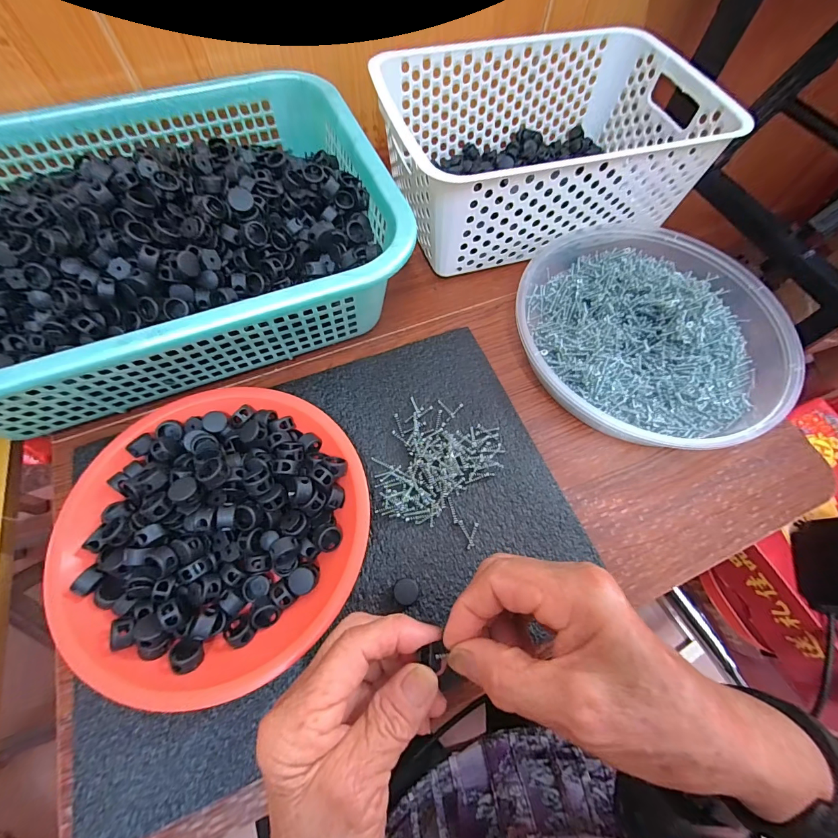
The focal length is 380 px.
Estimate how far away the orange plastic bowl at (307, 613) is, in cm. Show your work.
Edge pixels: (45, 553), (366, 553)
Real size ≈ 21.1 cm
Size in pixels = 366 − 45 = 321 px
Depth = focal length × real size ÷ size in pixels = 380 × 21.1 ÷ 321 = 25.0 cm
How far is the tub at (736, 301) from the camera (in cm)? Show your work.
Edge pixels: (519, 336), (800, 338)
Real size ≈ 25.7 cm
Size in pixels = √((800 − 519)² + (338 − 336)²) = 281 px
Depth = focal length × real size ÷ size in pixels = 380 × 25.7 ÷ 281 = 34.8 cm
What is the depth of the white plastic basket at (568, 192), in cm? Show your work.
Edge pixels: (393, 178), (736, 101)
Real size ≈ 36.0 cm
Size in pixels = √((736 − 393)² + (178 − 101)²) = 352 px
Depth = focal length × real size ÷ size in pixels = 380 × 36.0 ÷ 352 = 38.9 cm
